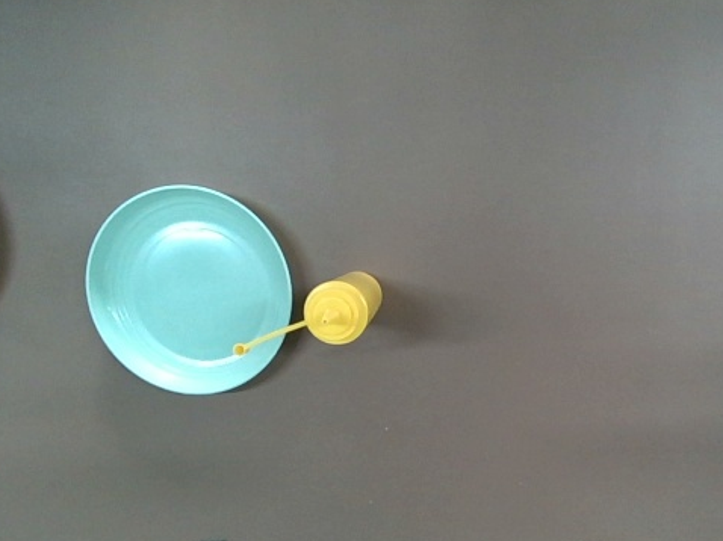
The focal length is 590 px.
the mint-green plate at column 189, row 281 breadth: 0.195m
